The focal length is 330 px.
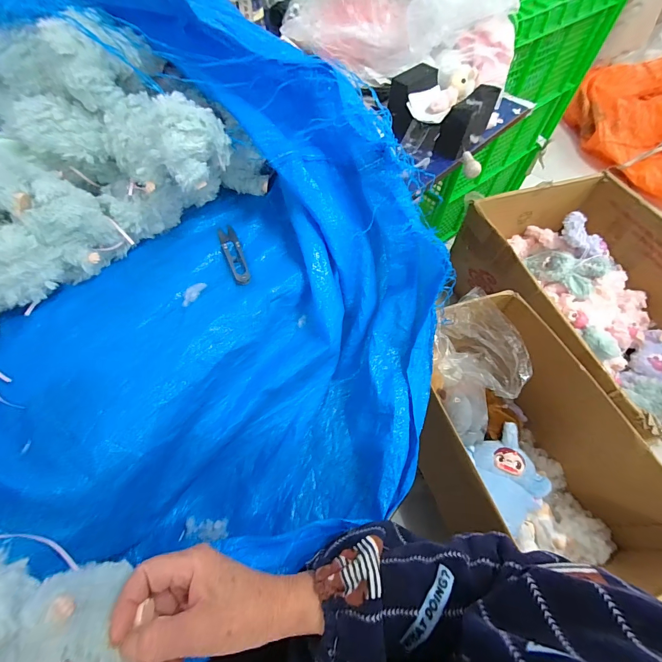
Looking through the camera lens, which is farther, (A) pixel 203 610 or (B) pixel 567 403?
(B) pixel 567 403

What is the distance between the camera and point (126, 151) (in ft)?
1.243

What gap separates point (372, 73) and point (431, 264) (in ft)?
1.528

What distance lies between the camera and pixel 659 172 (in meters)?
1.262

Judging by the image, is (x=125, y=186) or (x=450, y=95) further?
(x=450, y=95)

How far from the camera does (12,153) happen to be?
14.04 inches

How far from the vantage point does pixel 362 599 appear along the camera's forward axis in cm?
23.5

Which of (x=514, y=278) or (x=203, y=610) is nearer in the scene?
(x=203, y=610)

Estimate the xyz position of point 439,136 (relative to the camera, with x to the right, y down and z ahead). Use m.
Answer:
(0.175, -0.312, 0.535)

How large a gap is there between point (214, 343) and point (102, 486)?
16.0cm

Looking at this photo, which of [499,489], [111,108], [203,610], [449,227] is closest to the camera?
[203,610]

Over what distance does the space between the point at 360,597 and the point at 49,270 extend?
0.427 meters

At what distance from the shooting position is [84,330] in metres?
0.357

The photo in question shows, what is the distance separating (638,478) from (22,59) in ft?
3.533

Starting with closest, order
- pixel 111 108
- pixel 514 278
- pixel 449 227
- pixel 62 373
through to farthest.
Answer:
pixel 62 373 → pixel 111 108 → pixel 514 278 → pixel 449 227

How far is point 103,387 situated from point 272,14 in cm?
96.1

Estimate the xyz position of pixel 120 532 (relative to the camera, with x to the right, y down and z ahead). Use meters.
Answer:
(-0.212, 0.204, 0.335)

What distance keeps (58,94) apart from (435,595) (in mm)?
610

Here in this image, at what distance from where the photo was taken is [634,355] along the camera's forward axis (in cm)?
90.2

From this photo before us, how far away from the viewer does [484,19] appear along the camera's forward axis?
0.584 metres

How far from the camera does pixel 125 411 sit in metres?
0.320

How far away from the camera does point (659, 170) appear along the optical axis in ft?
4.135

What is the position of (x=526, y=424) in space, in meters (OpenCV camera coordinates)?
(0.473, 0.226, 0.806)
